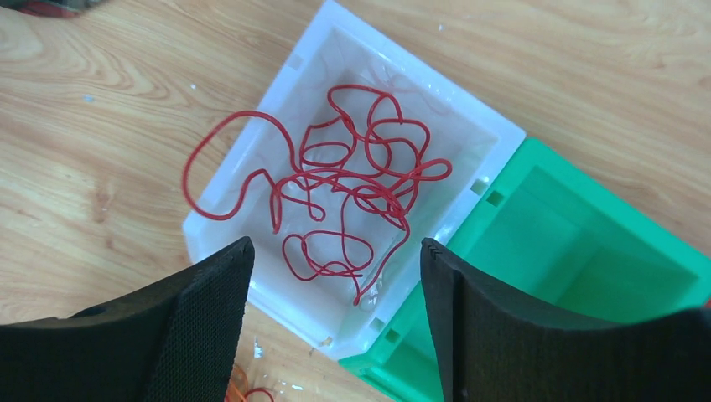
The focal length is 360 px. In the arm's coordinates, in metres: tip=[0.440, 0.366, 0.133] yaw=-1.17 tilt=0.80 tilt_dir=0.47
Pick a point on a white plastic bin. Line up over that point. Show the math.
White plastic bin: pixel (344, 54)
Spot straight below the gripper: (355, 215)
Offset right in the image ~ -0.003 m
Offset up in the image ~ 0.093 m
Image right, in the arm's axes = (cos(yaw), sin(yaw)) = (cos(-1.17), sin(-1.17)) = (0.390, -0.921)
Image up, in the arm's axes = (-sin(yaw), cos(yaw)) = (0.921, 0.390)
Move = offset right * image right + offset up * image up = -0.003 * (0.390, -0.921) + 0.093 * (0.921, 0.390) = (0.084, 0.039) m
Target = tip + move = (0.440, 0.366) + (0.084, 0.039) = (0.524, 0.405) m
Distance to move = sqrt(0.084**2 + 0.039**2) = 0.093 m
Lined up to begin with (within 0.02 m)? 0.093 >= 0.02, so no
